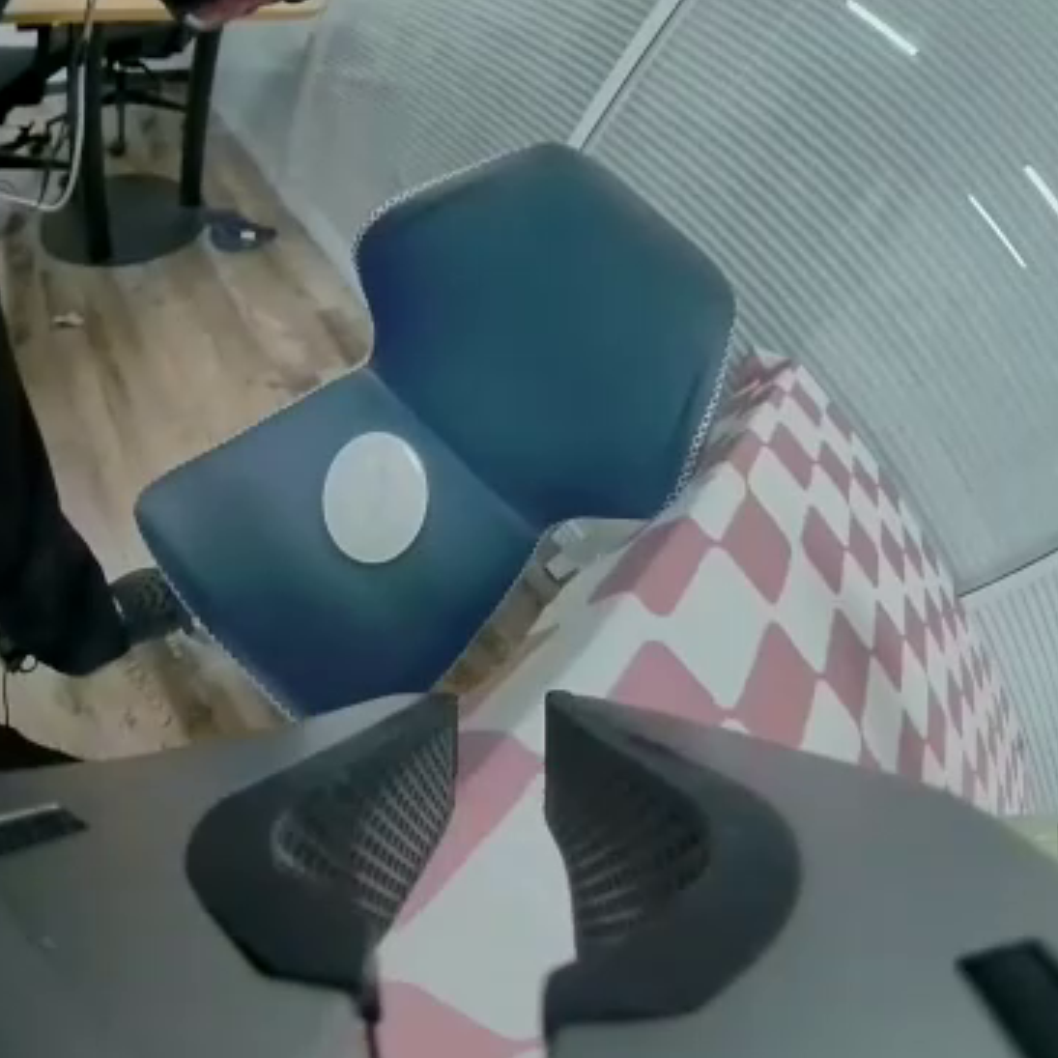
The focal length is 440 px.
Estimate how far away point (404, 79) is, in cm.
90.2
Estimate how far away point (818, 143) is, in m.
0.50
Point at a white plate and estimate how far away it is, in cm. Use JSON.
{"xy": [378, 494], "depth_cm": 54.4}
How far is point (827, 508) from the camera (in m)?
0.40
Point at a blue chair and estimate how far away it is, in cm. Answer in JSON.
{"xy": [534, 326], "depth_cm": 48.8}
